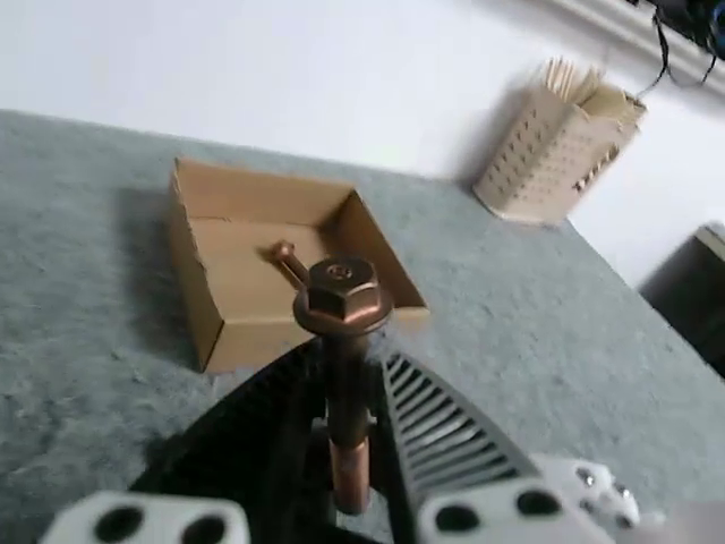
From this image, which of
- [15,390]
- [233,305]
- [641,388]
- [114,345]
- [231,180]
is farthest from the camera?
[641,388]

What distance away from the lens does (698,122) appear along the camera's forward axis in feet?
2.48

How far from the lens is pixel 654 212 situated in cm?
88.2

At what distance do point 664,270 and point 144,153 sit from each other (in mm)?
1019

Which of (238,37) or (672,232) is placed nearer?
(238,37)

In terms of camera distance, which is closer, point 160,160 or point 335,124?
point 160,160

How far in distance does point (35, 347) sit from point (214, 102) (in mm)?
284

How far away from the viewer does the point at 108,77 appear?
0.42 meters

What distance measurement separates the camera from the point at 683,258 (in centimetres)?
105.9

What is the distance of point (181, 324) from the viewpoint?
0.32 metres

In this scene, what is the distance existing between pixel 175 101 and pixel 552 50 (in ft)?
1.39

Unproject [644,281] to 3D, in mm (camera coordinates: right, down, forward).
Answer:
(576, 23, 1053)

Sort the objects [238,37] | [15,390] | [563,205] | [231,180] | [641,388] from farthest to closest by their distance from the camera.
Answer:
1. [563,205]
2. [641,388]
3. [238,37]
4. [231,180]
5. [15,390]

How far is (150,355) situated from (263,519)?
0.802 ft

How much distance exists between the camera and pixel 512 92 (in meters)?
0.62

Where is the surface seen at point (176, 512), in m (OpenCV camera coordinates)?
(-0.027, 0.035, 0.075)

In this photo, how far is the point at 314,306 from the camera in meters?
0.11

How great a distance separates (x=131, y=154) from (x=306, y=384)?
1.274 ft

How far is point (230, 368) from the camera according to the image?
0.30 meters

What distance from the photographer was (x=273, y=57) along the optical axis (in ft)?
1.53

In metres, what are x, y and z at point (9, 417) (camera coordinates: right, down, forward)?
(-0.166, 0.069, 0.240)

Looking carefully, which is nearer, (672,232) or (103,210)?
(103,210)

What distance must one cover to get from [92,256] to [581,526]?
336 mm
